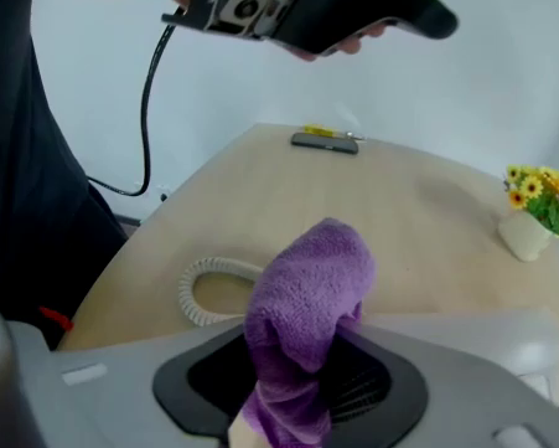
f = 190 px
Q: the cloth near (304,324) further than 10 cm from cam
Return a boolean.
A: False
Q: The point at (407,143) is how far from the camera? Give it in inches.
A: 20.3 in
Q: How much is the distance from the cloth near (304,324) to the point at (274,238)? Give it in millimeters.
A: 159 mm
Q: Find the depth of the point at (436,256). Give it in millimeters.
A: 202 mm
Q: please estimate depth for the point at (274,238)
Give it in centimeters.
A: 23.0 cm
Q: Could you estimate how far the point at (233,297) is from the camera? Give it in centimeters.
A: 17.3 cm
